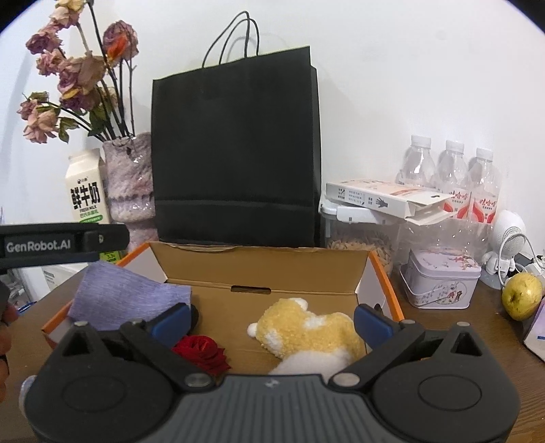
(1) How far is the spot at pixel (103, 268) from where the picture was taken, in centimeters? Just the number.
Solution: 25.9
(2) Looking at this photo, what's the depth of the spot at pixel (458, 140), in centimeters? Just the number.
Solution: 30.7
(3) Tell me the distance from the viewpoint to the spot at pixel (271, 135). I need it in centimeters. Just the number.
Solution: 28.5
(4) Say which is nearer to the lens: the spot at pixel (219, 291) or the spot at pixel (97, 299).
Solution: spot at pixel (97, 299)
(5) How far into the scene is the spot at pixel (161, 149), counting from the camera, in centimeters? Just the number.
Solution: 33.5
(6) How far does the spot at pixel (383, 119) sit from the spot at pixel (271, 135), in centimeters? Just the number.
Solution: 19.5
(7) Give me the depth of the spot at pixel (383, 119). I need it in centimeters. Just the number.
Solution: 33.6
